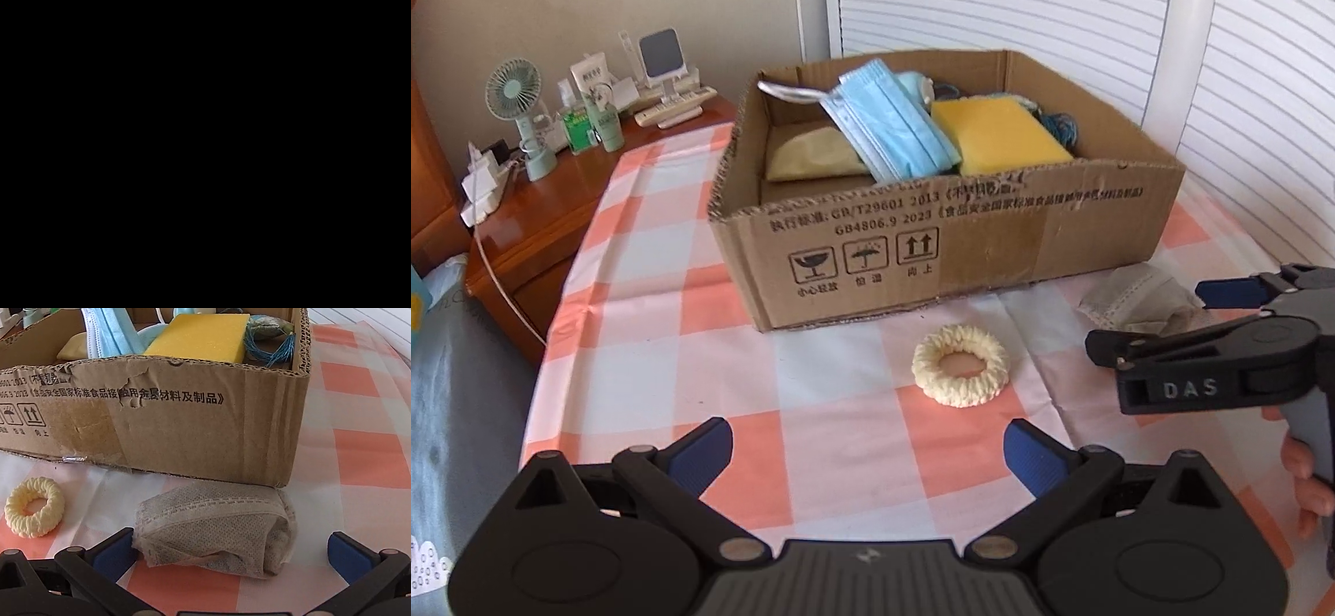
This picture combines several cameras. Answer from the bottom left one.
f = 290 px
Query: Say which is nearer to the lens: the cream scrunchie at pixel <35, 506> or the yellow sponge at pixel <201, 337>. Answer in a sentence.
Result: Between the cream scrunchie at pixel <35, 506> and the yellow sponge at pixel <201, 337>, the lens is nearest to the cream scrunchie.
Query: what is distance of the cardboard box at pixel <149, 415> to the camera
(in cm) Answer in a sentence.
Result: Relative to the camera, the cardboard box at pixel <149, 415> sits at a depth of 13.8 cm.
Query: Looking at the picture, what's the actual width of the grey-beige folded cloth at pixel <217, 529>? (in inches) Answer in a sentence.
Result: The width of the grey-beige folded cloth at pixel <217, 529> is 1.8 in.
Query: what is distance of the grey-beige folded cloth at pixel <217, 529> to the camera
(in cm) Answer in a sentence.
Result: The distance from the camera to the grey-beige folded cloth at pixel <217, 529> is 12.8 cm.
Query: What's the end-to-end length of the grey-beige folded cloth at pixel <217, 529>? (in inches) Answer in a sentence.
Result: The physical length of the grey-beige folded cloth at pixel <217, 529> comes to roughly 3.2 in.
